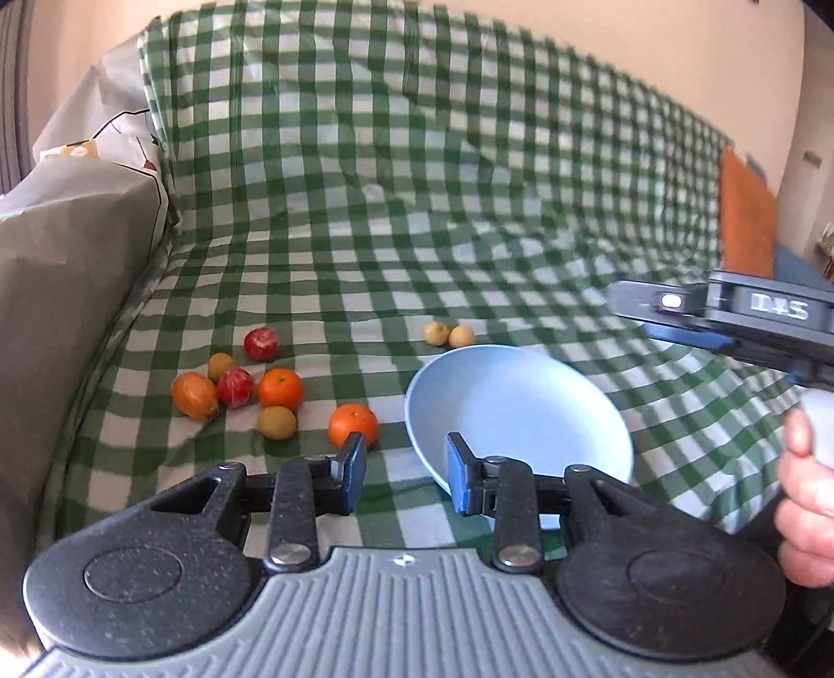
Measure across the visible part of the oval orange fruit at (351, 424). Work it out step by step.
Physical size ≈ 3.8 cm
Endpoints: (328, 426), (378, 423)
Size in pixels = √((378 - 328)² + (426 - 423)²) = 50 px
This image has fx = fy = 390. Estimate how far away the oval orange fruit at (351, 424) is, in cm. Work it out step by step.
Depth = focal length · physical size / size in pixels = 390 · 3.8 / 50 = 29.6 cm
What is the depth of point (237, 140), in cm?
50.2
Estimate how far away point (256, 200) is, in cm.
54.4
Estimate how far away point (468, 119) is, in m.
0.603
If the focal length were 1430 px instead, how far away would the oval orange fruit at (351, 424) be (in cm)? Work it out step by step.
Depth = focal length · physical size / size in pixels = 1430 · 3.8 / 50 = 108.7 cm
